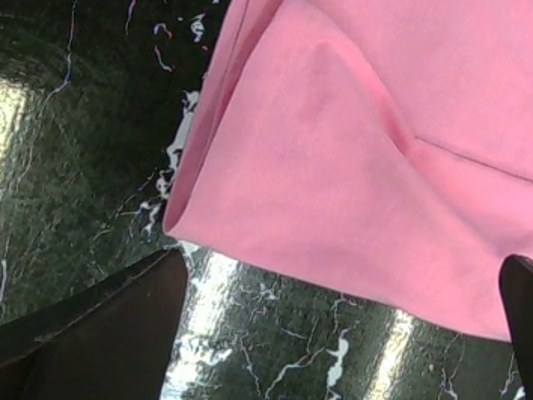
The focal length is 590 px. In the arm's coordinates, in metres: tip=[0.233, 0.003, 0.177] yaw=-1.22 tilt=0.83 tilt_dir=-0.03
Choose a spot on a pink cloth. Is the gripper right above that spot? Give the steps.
Pink cloth: at (509, 38)
Where the gripper would land: (226, 197)
Error right in the image ≈ 0.173 m
Error up in the image ≈ 0.090 m
Image right, in the arm's axes = (cos(yaw), sin(yaw)) = (cos(-1.22), sin(-1.22)) = (0.344, -0.939)
Image up, in the arm's axes = (-sin(yaw), cos(yaw)) = (0.939, 0.344)
Move = error right × image right + error up × image up = 0.173 × (0.344, -0.939) + 0.090 × (0.939, 0.344) = (0.144, -0.131) m
New position = tip + move = (0.233, 0.003) + (0.144, -0.131) = (0.377, -0.128) m
Length of the move = √(0.144² + (-0.131)²) = 0.195 m
Lined up (within 0.02 m)? 0.195 ≥ 0.02, so no
